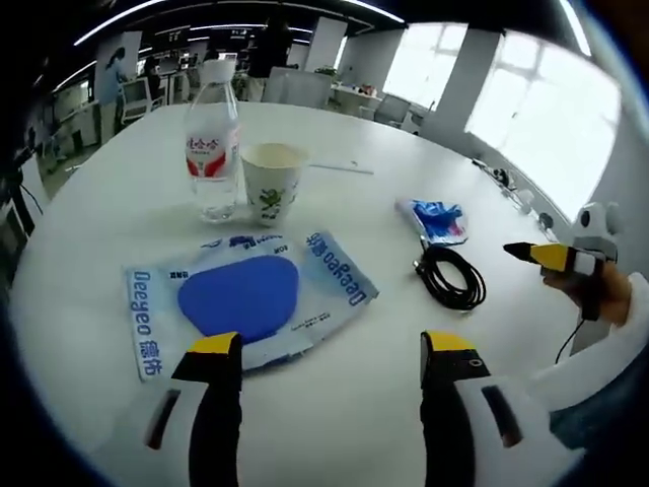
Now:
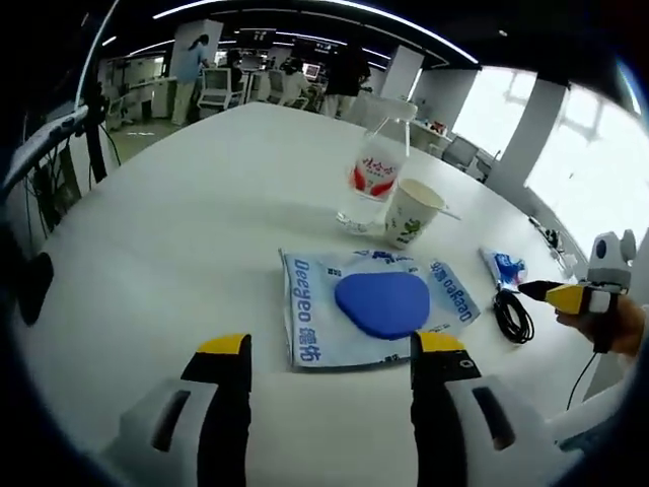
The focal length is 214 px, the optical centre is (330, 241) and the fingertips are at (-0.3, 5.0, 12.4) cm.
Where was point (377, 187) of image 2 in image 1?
[209, 166]
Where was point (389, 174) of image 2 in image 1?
[215, 147]
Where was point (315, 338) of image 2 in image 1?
[157, 350]
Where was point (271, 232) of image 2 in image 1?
[134, 247]
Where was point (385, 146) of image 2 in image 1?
[205, 118]
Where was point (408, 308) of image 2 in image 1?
[269, 300]
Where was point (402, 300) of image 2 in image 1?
[261, 292]
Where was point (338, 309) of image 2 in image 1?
[182, 316]
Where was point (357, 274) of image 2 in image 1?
[204, 271]
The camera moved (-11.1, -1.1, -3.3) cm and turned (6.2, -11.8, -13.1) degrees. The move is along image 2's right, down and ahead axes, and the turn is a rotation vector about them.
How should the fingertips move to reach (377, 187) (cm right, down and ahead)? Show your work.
Same point in image 1: (209, 166)
Lens distortion: too large to triangulate
Depth ≈ 22.7 cm
Right of the camera ≈ 5.2 cm
Down from the camera ≈ -5.9 cm
Offset = (right, down, depth) - fingertips = (5.2, -5.9, 22.7) - (-0.3, 5.0, 12.4) = (5.5, -10.9, 10.3) cm
Would closing now pinch that exact spot? no
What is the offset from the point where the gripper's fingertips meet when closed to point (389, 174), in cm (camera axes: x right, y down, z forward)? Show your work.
Same point in image 1: (215, 147)
Lens distortion: too large to triangulate
Depth ≈ 21.6 cm
Right of the camera ≈ 6.3 cm
Down from the camera ≈ -7.2 cm
Offset = (right, down, depth) - fingertips = (6.3, -7.2, 21.6) - (-0.3, 5.0, 12.4) = (6.6, -12.2, 9.2) cm
Would closing now pinch that exact spot? no
